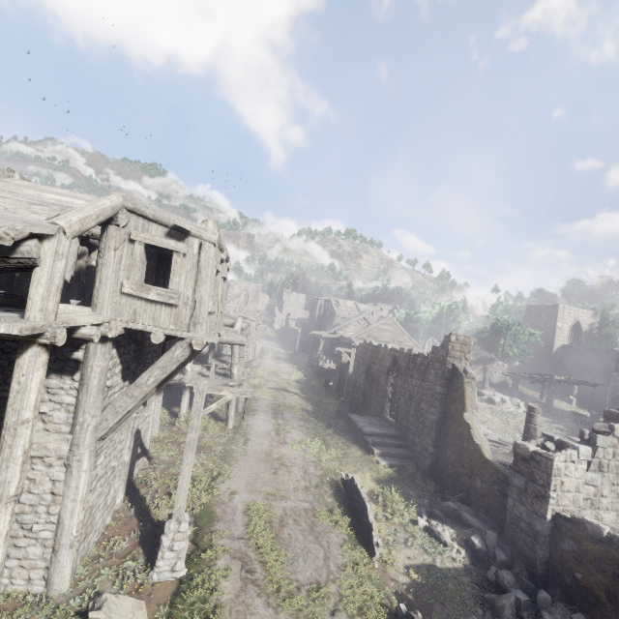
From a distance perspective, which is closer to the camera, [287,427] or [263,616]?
[263,616]

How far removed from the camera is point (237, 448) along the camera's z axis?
1412 centimetres

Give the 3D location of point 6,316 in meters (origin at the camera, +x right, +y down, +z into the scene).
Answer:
(-5.22, 0.12, 5.32)

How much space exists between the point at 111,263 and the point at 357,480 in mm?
10815

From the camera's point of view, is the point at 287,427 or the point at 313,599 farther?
the point at 287,427

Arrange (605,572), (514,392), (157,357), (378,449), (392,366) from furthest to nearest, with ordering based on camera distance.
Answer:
1. (514,392)
2. (392,366)
3. (378,449)
4. (157,357)
5. (605,572)

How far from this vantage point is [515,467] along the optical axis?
10.3 m

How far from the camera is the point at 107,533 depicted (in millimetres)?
8664

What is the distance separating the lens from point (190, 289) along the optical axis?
784cm

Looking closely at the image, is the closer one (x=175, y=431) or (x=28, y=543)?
(x=28, y=543)

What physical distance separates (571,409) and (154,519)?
36.4m

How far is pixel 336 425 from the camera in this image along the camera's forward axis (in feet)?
64.6

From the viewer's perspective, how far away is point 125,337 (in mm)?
8680

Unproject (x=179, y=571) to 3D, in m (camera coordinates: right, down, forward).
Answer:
(-3.24, 6.51, 7.70)

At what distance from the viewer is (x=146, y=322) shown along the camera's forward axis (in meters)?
7.65

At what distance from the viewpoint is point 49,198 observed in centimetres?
635

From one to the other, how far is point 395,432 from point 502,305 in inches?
2166

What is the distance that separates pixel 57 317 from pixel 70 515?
4.74m

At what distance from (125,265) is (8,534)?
5.39 metres

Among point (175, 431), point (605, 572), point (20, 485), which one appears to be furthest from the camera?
point (175, 431)

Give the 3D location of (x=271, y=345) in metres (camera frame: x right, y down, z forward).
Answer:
(-7.14, 6.77, 57.81)

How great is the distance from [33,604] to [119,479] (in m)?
3.08

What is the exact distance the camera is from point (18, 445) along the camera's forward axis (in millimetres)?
5074
